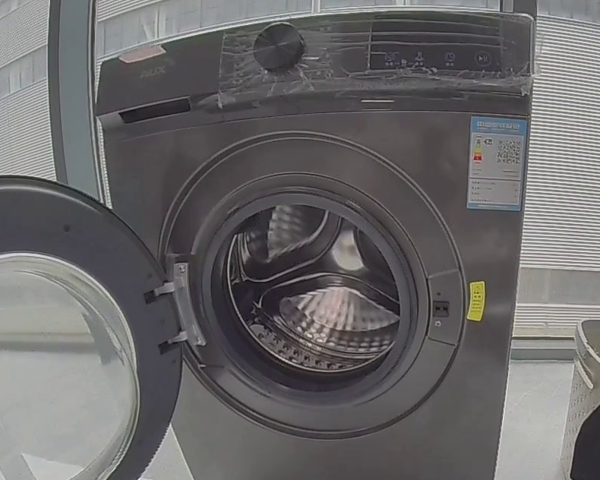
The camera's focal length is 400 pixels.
is the point at (481, 233) more distant from the lens than the point at (260, 162)
Yes or no?

No

Give the depth of the point at (501, 475) relative to the camera. A rough figure will do.

In this image, the depth of the point at (501, 475) is roughly 678 mm.

Camera distance of the point at (115, 399)? A rough figure will do.

The depth of the point at (115, 399) is 489 mm.

What depth does the camera see the point at (200, 340) at? A rough figure will do.

In camera coordinates, the point at (200, 340) has a depth of 636 mm.

Which is further off, the point at (408, 69) or the point at (165, 148)?

In terms of distance to the camera, between the point at (408, 69) and the point at (165, 148) the larger belongs to the point at (165, 148).

how far apart the point at (165, 148) and the point at (481, 233)
A rough figure will do.

The distance from the point at (165, 148) to the point at (481, 233) is 438 mm.

